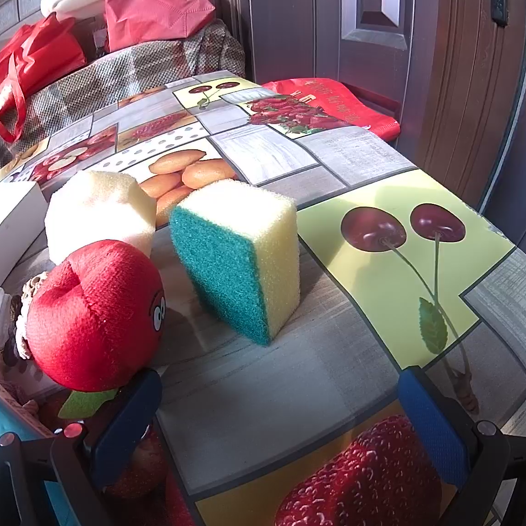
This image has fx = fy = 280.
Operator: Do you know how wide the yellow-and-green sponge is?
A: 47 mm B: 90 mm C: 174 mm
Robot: A
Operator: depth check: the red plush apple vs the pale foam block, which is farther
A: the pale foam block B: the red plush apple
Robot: A
